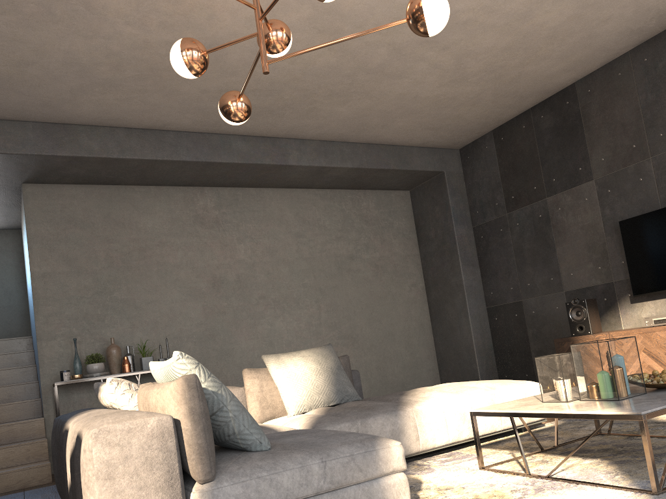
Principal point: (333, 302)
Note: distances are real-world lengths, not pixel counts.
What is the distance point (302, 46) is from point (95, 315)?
10.5 ft

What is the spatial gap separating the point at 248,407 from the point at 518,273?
4078 mm

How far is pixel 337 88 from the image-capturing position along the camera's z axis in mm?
5138

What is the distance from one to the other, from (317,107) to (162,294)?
245 cm

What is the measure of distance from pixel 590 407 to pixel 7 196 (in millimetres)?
5716

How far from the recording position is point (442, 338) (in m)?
7.39

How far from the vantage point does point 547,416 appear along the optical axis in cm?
248

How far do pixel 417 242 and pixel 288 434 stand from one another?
5537mm

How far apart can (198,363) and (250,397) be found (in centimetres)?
162

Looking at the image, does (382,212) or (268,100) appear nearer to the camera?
(268,100)

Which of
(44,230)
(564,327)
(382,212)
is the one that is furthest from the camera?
(382,212)

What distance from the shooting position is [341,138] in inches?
249

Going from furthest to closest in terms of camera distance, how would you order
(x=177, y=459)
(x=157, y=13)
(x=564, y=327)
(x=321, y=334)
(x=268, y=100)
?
1. (x=321, y=334)
2. (x=564, y=327)
3. (x=268, y=100)
4. (x=157, y=13)
5. (x=177, y=459)

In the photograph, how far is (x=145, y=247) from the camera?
19.5 ft

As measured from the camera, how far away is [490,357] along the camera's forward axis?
22.9 ft

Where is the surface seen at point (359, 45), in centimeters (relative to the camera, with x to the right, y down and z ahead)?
(21, -201, 448)

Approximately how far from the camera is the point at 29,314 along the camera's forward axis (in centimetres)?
685

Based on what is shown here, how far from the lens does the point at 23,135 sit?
488 centimetres

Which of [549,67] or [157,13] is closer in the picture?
[157,13]

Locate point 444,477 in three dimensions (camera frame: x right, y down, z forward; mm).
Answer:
(548, 861, 2821)

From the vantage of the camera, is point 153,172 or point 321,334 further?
point 321,334

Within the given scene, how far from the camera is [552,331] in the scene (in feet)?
20.4

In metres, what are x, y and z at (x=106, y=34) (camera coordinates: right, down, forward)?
(-1.53, -1.81, 3.88)
